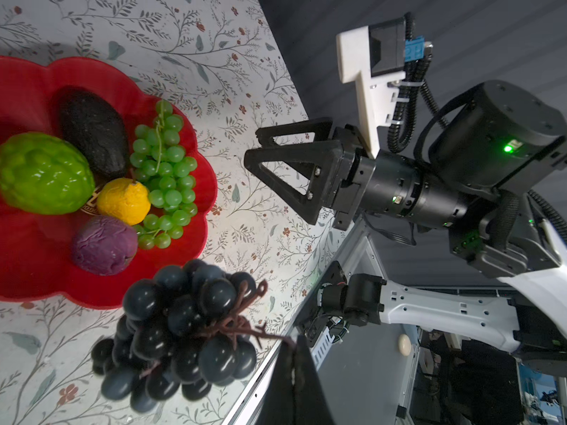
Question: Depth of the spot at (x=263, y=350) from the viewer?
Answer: 17 inches.

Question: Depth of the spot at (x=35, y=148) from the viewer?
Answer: 9 inches.

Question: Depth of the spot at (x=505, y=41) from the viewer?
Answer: 16 inches.

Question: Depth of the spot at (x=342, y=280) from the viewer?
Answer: 24 inches.

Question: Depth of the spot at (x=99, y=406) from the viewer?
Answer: 11 inches.

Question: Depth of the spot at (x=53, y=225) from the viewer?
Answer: 11 inches.

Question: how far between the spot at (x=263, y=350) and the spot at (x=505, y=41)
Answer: 27 inches.

